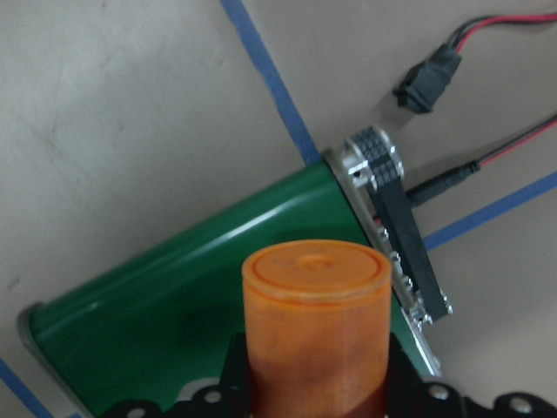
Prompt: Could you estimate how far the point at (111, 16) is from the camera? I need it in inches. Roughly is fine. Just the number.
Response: 8

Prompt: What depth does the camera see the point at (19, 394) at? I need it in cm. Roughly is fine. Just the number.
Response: 26

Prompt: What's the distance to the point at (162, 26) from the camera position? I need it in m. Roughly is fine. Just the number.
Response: 0.21

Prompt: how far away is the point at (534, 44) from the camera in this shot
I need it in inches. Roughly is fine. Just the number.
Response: 9

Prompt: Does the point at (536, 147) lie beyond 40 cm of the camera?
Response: nope

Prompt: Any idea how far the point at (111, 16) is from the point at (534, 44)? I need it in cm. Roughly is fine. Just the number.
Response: 23

